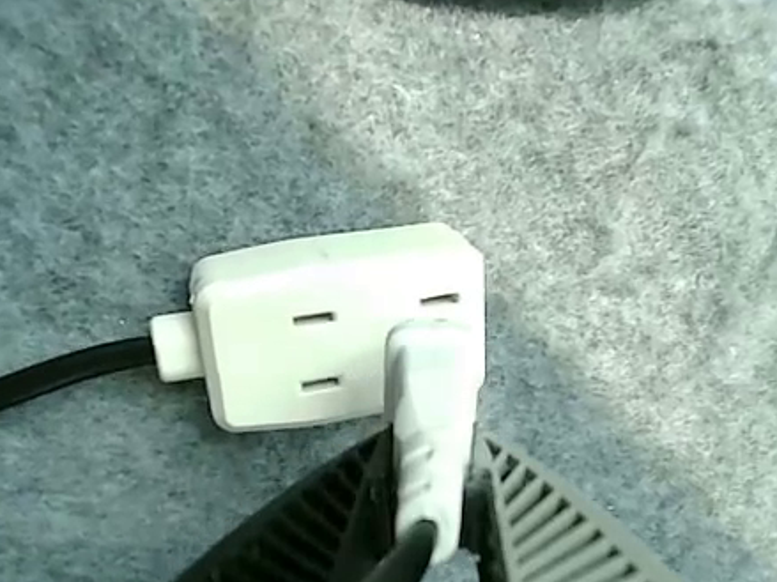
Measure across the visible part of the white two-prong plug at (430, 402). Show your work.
Actual span ≈ 3.2 cm
Edges: (426, 518), (434, 319)
Apparent span = √((434 - 426)² + (518 - 319)²) = 199 px
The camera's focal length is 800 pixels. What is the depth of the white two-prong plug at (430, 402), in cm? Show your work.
Distance = focal length · actual span / apparent span = 800 · 3.2 / 199 = 12.9 cm
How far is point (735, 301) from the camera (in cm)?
18.6
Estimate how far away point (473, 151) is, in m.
0.152
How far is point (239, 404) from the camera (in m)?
0.140
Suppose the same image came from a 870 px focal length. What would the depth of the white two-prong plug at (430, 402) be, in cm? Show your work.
Distance = focal length · actual span / apparent span = 870 · 3.2 / 199 = 14.0 cm
